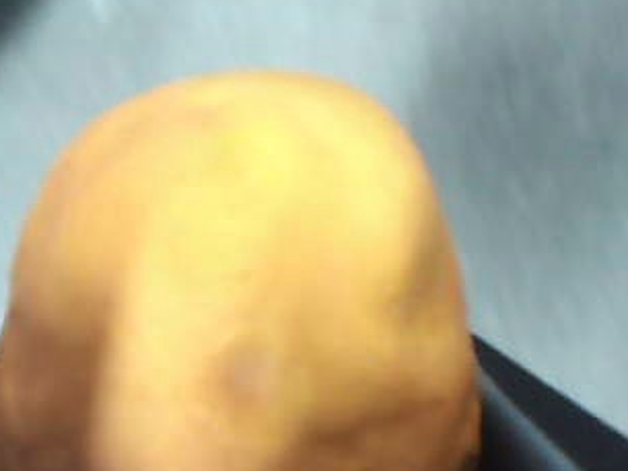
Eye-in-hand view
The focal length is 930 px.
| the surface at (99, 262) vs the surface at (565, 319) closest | the surface at (99, 262) |
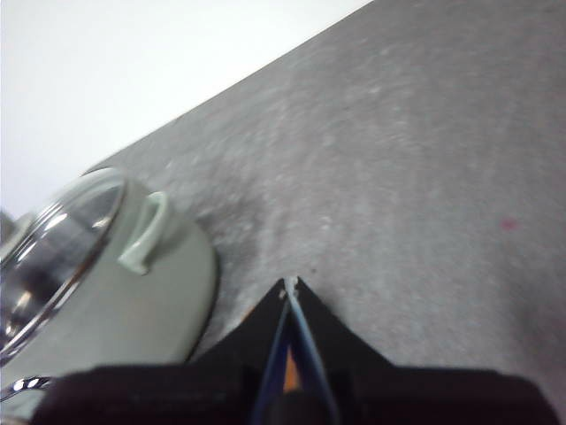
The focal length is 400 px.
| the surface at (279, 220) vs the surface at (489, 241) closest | the surface at (489, 241) |
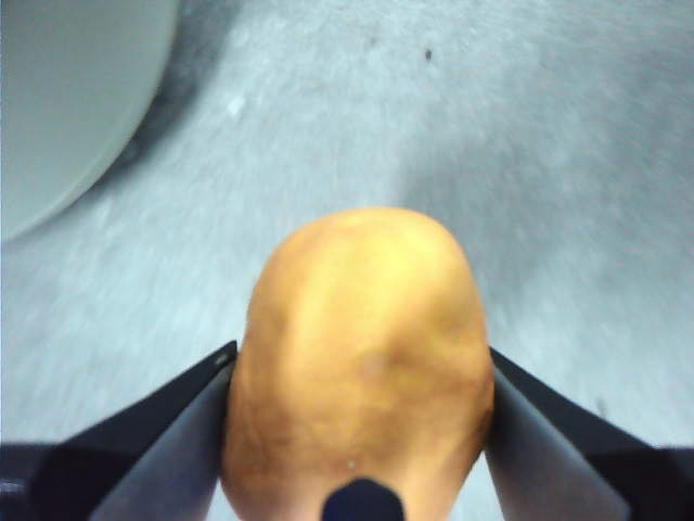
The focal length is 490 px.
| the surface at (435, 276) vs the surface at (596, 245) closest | the surface at (435, 276) |
